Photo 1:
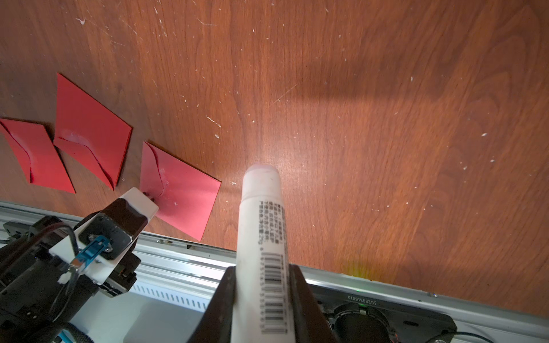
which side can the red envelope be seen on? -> Left.
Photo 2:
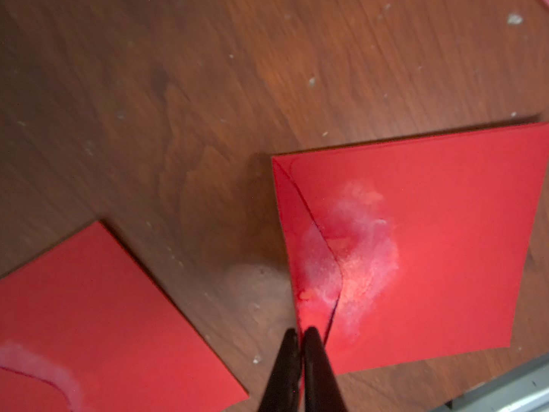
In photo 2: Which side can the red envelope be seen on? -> Right.
